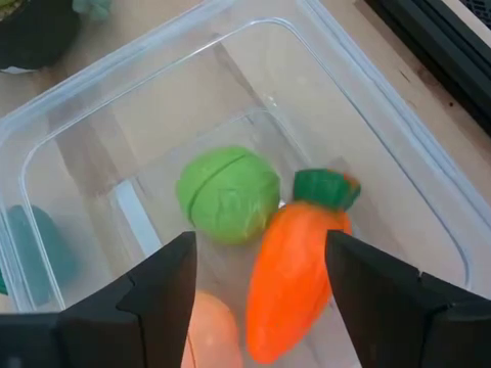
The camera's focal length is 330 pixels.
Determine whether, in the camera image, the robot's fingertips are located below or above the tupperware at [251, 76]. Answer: below
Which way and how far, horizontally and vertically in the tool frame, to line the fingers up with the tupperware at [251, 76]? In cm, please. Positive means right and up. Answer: (0.2, 4.6)
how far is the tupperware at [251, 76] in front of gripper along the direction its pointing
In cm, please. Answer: 13.3
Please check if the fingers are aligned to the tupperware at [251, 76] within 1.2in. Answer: nope
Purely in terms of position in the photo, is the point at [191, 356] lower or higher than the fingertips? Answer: lower
